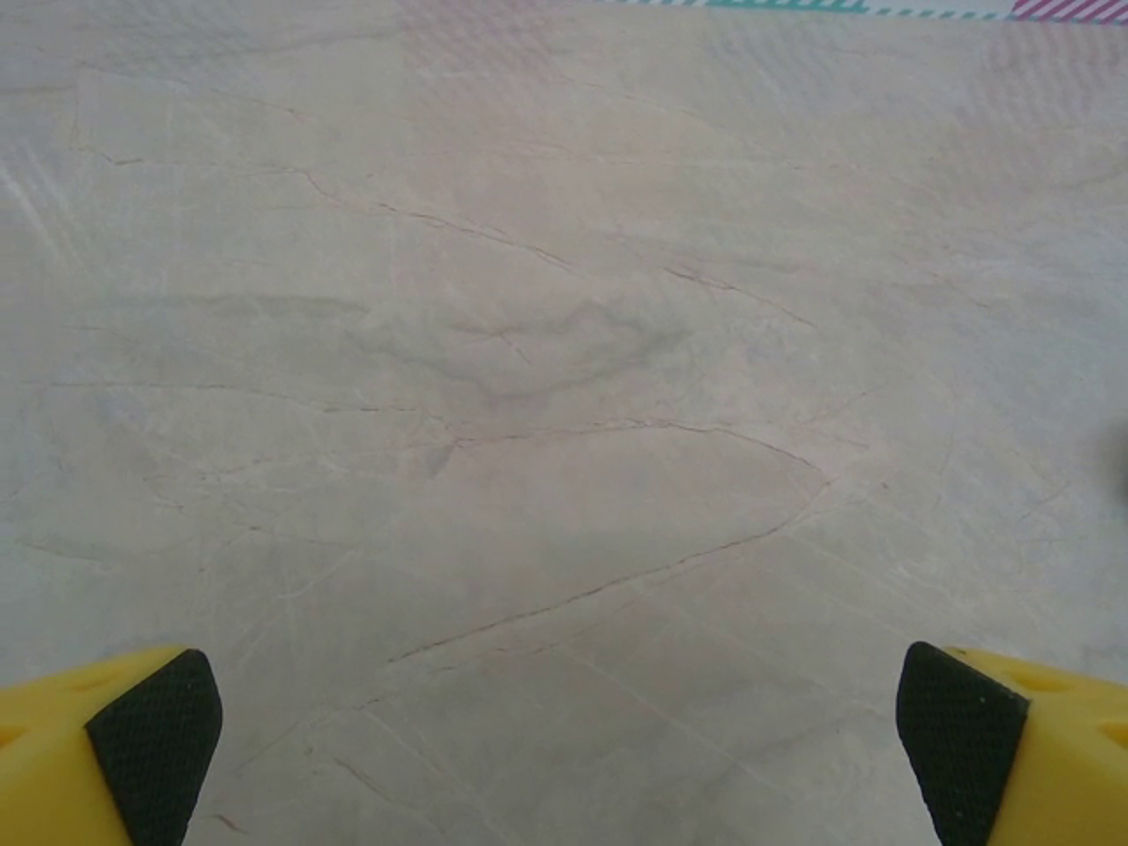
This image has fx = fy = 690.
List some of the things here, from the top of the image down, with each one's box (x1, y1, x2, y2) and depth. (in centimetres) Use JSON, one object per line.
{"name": "dark object", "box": [897, 643, 1029, 846], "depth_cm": 8.3}
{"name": "dark object", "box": [86, 650, 222, 846], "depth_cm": 8.5}

